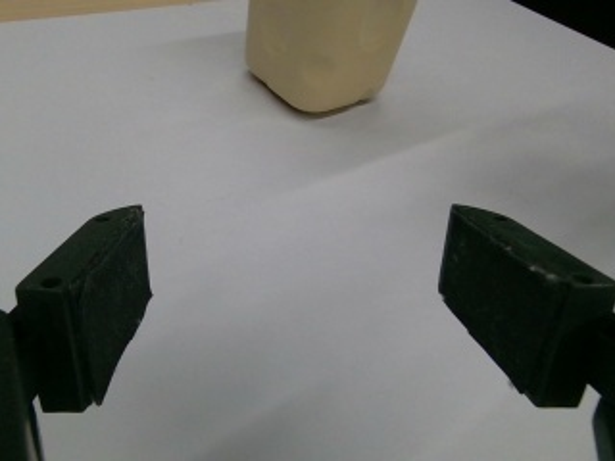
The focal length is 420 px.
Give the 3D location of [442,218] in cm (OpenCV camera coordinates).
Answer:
(7.3, -0.7, 23.6)

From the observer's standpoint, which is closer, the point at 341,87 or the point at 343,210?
the point at 343,210

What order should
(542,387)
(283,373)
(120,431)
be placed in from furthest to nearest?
(283,373), (120,431), (542,387)

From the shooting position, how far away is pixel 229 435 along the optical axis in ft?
0.453

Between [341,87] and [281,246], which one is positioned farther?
[341,87]

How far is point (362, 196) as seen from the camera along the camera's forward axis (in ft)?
0.770

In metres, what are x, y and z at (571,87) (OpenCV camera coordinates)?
(0.234, -0.128, 0.393)

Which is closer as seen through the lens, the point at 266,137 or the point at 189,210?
the point at 189,210

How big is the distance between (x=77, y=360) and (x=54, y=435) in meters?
0.085

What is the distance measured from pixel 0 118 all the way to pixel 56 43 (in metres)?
0.095

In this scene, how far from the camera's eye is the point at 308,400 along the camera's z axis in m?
0.152

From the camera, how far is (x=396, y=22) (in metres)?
0.254

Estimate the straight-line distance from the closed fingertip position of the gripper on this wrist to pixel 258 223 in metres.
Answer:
0.099

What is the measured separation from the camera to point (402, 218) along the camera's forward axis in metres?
0.229

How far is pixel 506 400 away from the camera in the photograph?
17.0 cm

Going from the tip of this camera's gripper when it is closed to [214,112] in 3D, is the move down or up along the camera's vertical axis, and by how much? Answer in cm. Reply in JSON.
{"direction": "up", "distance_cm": 7.1}

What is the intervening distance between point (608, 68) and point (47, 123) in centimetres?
50.4

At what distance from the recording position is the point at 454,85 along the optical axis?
0.352 m

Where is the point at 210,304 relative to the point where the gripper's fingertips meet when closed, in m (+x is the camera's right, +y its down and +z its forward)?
(-0.035, 0.035, 0.062)

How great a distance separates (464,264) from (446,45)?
36.9 cm

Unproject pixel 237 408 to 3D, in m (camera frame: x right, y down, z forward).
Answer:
(-0.025, 0.063, 0.145)

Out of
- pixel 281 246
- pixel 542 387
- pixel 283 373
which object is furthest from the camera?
pixel 281 246

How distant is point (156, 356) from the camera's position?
5.89 inches

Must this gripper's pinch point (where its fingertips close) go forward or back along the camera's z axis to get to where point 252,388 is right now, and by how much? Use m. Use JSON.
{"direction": "forward", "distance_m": 0.043}

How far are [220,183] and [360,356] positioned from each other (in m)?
0.112

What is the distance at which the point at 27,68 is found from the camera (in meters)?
0.253

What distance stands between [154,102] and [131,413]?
0.190 m
